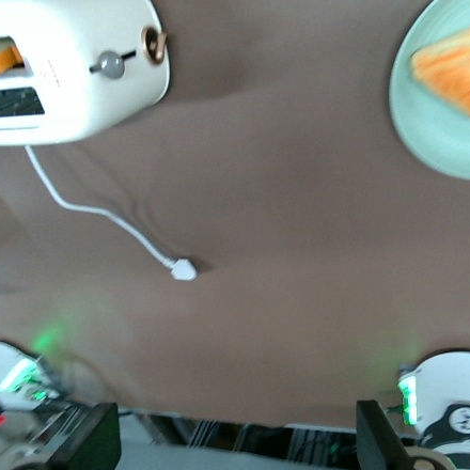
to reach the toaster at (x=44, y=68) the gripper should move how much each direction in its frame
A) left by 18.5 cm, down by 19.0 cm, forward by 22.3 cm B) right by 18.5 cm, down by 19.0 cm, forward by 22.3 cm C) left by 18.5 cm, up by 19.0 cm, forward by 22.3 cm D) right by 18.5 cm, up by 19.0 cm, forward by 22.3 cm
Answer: C
